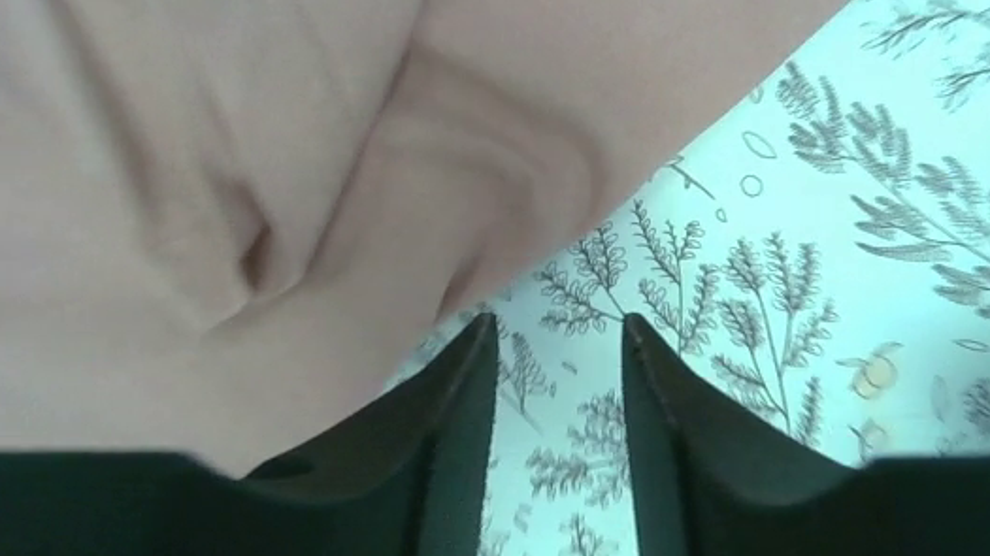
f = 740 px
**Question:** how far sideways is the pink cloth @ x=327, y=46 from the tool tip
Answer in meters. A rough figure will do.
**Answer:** left: 0.06 m

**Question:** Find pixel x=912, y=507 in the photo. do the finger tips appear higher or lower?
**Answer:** higher

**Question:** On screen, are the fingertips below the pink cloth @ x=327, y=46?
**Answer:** yes

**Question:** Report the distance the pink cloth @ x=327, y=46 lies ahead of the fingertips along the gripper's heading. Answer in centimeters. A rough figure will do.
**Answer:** 8 cm

